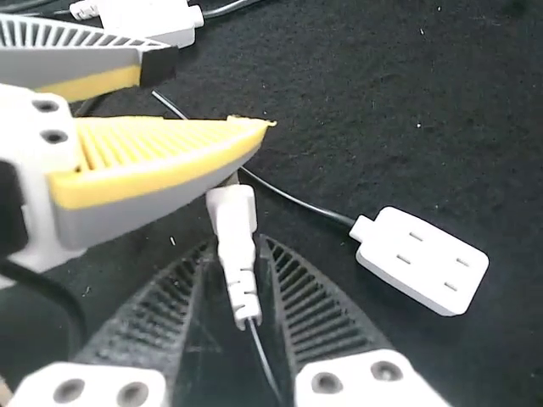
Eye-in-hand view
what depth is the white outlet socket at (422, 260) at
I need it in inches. 6.4 in
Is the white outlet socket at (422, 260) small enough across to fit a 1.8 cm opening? no
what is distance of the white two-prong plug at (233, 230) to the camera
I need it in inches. 4.7 in
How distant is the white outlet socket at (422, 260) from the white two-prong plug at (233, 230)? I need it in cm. 8.9 cm
